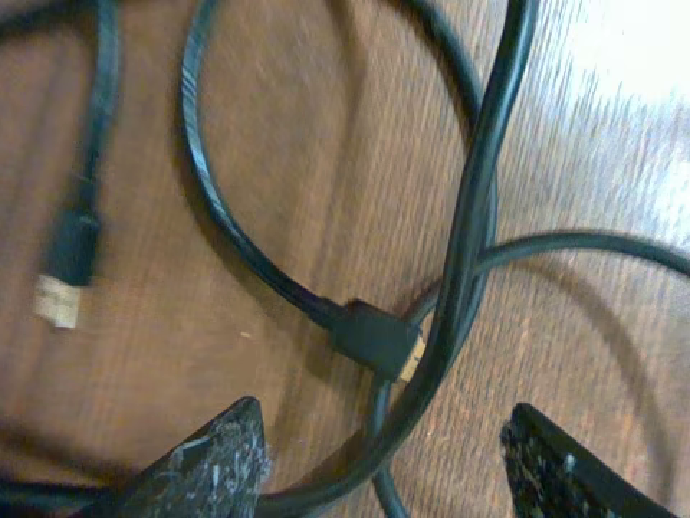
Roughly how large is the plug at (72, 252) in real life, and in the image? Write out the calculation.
Actual size ≈ 3.3 cm
Opposite edges: (50, 321), (86, 210)
Size in the image = √((86 - 50)² + (321 - 210)²) = 117 px
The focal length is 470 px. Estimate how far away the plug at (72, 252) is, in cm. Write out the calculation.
Distance = focal length · actual size / size in the image = 470 · 3.3 / 117 = 13.3 cm
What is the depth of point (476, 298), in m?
0.135
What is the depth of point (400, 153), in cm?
14.0
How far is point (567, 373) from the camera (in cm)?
13.7
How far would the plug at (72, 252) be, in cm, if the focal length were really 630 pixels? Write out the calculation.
Distance = focal length · actual size / size in the image = 630 · 3.3 / 117 = 17.8 cm
